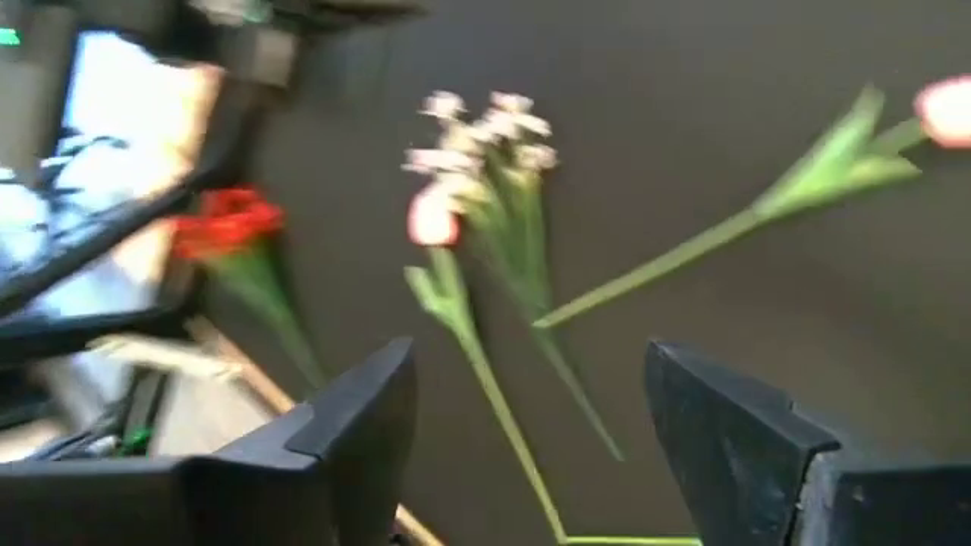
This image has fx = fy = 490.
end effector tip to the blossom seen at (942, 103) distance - 35.6 centimetres
